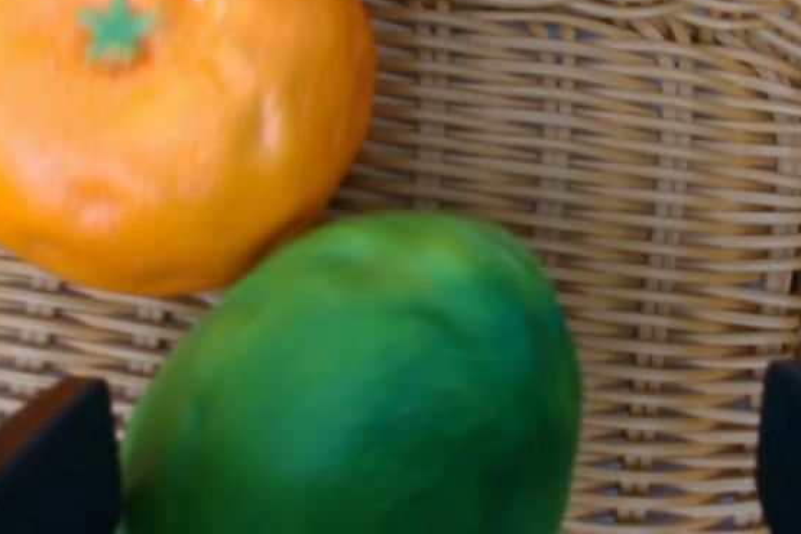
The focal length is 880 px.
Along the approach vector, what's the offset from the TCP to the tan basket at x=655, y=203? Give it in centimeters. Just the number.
8
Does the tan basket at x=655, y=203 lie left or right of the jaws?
right
